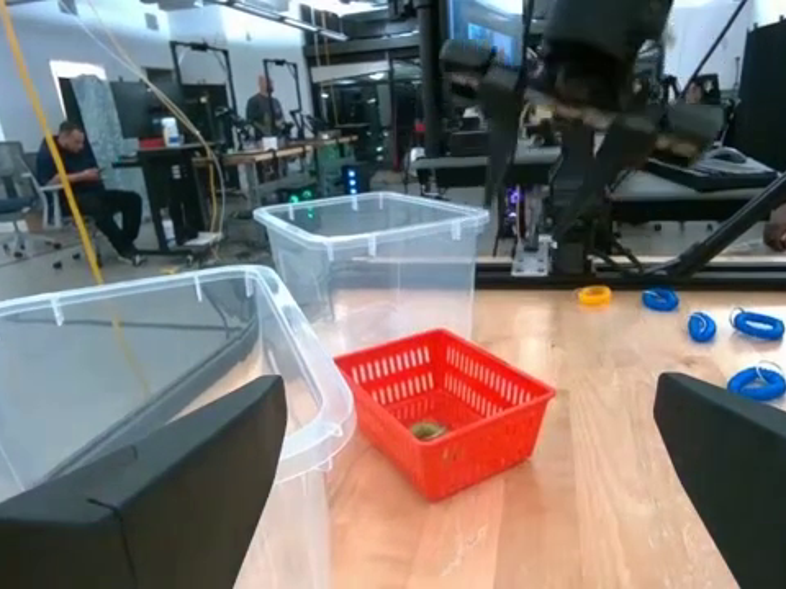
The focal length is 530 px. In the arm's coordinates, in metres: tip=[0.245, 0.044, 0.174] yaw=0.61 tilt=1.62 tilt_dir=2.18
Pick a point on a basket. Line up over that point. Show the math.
Basket: pixel (446, 408)
Spot straight below the gripper: below the image
Error right in the image ≈ 0.001 m
Error up in the image ≈ 0.300 m
Image right, in the arm's axes = (cos(yaw), sin(yaw)) = (cos(0.61), sin(0.61)) = (0.820, 0.573)
Image up, in the arm's axes = (-sin(yaw), cos(yaw)) = (-0.573, 0.820)
Move = error right * image right + error up * image up = 0.001 * (0.820, 0.573) + 0.300 * (-0.573, 0.820) = (-0.171, 0.247) m
Goal = tip + move = (0.245, 0.044) + (-0.171, 0.247) = (0.074, 0.291) m
Length of the move = sqrt((-0.171)^2 + 0.247^2) = 0.300 m
Lined up before the move (within 0.02 m)? 0.300 >= 0.02, so no
